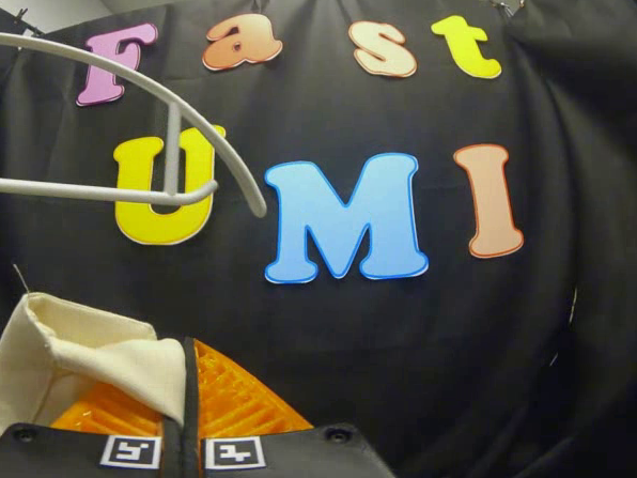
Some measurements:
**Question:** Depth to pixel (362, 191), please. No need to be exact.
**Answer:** 0.71 meters

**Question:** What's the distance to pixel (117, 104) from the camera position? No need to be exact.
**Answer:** 0.76 meters

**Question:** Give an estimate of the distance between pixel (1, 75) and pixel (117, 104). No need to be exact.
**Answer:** 0.57 meters

